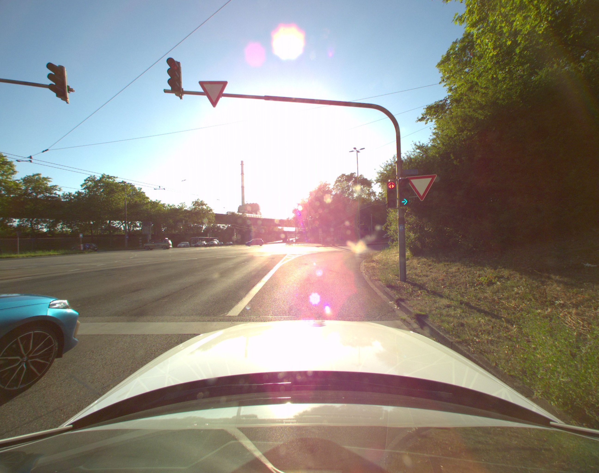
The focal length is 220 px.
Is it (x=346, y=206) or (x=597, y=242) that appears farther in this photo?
(x=346, y=206)

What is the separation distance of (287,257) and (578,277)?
45.3ft

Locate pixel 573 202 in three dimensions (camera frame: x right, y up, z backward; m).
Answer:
(6.75, 0.81, -5.60)

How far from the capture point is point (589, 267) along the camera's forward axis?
4214 millimetres

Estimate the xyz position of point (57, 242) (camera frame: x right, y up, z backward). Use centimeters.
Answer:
(-6911, -190, -6286)

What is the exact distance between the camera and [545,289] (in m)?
4.21

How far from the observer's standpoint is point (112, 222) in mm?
54171

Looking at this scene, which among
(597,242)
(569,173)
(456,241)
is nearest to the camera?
(597,242)

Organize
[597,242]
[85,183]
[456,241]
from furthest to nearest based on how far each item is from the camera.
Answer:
1. [85,183]
2. [456,241]
3. [597,242]

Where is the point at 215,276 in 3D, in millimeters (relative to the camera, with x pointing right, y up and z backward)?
(-3620, -1664, -9200)

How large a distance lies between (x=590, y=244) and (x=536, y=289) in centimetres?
192

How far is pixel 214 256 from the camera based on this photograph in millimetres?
19125

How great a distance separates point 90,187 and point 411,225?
233ft

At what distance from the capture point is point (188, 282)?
7.96m

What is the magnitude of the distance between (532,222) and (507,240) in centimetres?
88

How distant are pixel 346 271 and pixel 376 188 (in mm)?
5471

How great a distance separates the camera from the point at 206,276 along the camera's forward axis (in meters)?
9.07

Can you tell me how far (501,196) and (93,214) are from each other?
75.5 meters

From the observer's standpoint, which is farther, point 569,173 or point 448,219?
point 448,219

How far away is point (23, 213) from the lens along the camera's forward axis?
50919 millimetres

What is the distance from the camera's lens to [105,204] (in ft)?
175

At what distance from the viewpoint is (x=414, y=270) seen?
7929mm

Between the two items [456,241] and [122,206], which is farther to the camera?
[122,206]
